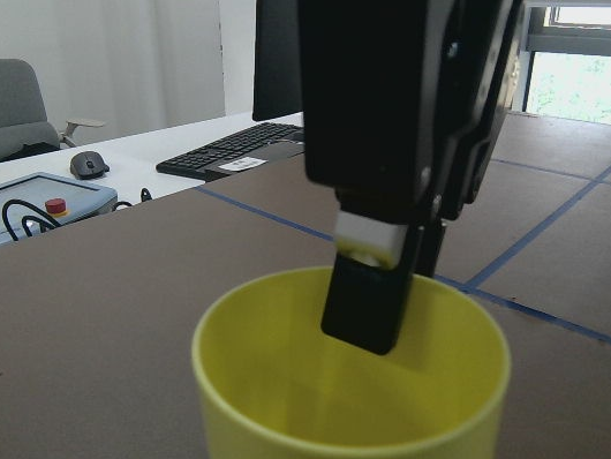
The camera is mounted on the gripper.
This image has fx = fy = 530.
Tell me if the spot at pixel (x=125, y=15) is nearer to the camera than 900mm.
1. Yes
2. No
2. No
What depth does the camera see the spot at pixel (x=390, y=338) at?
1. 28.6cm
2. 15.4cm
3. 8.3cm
2. 15.4cm
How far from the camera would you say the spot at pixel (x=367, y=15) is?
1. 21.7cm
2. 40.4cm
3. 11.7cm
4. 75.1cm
3. 11.7cm
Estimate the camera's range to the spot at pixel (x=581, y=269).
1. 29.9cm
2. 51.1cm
2. 51.1cm
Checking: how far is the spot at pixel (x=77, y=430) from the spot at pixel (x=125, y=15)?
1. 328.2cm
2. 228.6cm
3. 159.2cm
2. 228.6cm
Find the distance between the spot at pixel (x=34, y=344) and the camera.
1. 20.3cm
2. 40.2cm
2. 40.2cm
